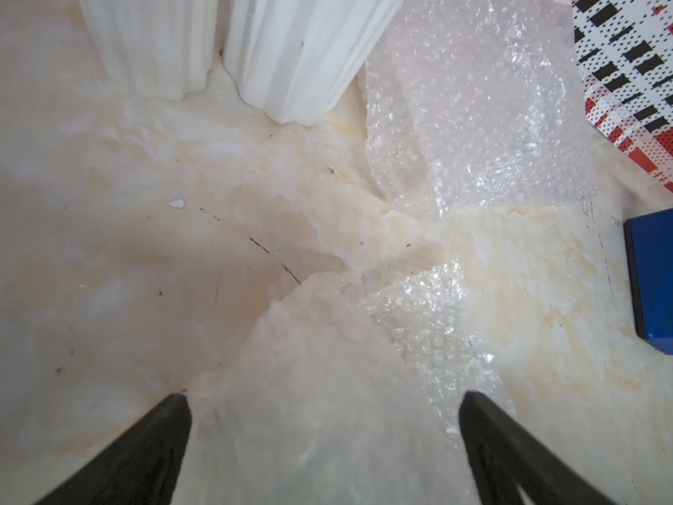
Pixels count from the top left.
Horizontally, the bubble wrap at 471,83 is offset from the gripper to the right.
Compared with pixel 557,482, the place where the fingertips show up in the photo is higher.
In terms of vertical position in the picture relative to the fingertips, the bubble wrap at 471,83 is further up.
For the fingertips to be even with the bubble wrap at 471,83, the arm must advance 0.148 meters.
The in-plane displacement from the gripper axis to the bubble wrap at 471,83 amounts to 0.096 meters right and 0.092 meters up.
